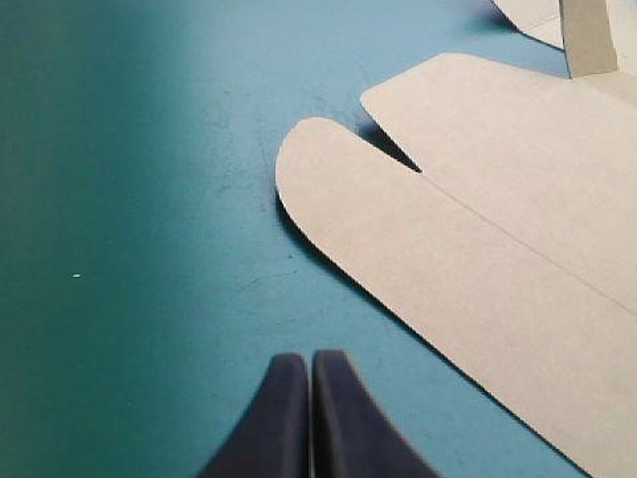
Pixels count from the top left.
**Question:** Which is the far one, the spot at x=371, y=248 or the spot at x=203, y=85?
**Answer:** the spot at x=203, y=85

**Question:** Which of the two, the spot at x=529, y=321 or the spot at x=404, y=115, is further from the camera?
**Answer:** the spot at x=404, y=115

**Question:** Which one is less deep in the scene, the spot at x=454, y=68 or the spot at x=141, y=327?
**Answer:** the spot at x=141, y=327

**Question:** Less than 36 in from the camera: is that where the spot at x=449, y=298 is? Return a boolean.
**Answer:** true

